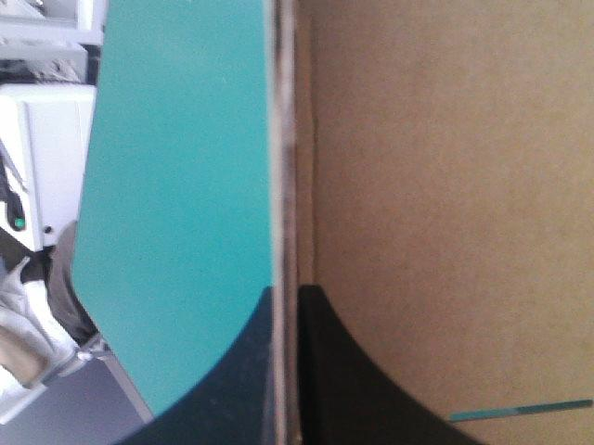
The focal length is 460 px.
Q: What's the range from the camera to the spot at pixel (x=355, y=349)? Reply in plain English.
A: Approximately 8.7 cm.
Q: Quick one: depth of the spot at pixel (x=134, y=60)? Reply in plain English.
A: It's about 43.2 cm away.
Q: The spot at pixel (x=200, y=139) is how far from the camera? Reply in plain English.
A: It's roughly 39.1 cm from the lens.
Q: Work out whether the spot at pixel (x=173, y=77) or the spot at pixel (x=267, y=304) is the more distant one. Reply in plain English.
A: It's the spot at pixel (x=173, y=77).
Q: Need depth of the spot at pixel (x=259, y=30) from the camera. Reply in plain English.
A: 32.4 cm from the camera.
